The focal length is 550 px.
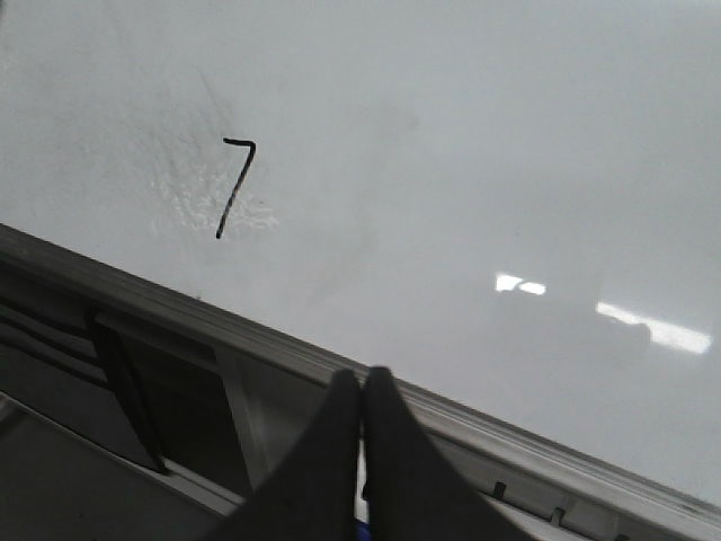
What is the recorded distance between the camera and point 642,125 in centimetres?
24.9

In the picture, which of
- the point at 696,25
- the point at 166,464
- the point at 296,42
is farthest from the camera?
the point at 166,464

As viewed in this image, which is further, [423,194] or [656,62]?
[423,194]

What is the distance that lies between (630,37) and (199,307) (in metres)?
0.269

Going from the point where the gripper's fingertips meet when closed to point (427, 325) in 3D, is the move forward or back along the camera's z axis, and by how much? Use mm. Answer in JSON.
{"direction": "forward", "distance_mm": 170}

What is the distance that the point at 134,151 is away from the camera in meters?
0.357

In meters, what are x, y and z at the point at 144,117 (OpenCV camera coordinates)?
(-0.140, -0.090, 0.354)

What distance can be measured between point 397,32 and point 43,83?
255 mm

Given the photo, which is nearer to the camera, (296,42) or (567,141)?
(567,141)

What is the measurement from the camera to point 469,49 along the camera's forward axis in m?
0.276

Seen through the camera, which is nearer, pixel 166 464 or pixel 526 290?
pixel 526 290

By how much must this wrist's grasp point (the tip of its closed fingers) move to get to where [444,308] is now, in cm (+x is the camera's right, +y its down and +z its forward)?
(4.0, -0.6, 16.7)

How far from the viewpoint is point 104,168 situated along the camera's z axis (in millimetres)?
366

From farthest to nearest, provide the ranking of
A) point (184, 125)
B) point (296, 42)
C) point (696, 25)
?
point (184, 125), point (296, 42), point (696, 25)

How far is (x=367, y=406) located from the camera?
0.094m

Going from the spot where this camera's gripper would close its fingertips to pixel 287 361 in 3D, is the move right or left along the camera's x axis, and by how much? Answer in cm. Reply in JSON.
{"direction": "left", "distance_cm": 4.4}

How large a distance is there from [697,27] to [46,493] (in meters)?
1.325

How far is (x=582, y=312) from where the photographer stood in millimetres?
259

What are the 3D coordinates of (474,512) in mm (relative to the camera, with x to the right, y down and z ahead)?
(13, 30, 66)

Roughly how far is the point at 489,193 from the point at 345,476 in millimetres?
219

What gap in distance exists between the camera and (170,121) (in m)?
0.347

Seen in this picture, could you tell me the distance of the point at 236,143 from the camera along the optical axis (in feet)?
1.084

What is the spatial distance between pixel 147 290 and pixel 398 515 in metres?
0.319

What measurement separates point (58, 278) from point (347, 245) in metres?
0.216

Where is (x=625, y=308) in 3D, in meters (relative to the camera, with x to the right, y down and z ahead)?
(0.119, 0.022, 0.253)

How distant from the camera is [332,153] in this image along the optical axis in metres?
0.307

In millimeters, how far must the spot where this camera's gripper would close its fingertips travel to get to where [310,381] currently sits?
196
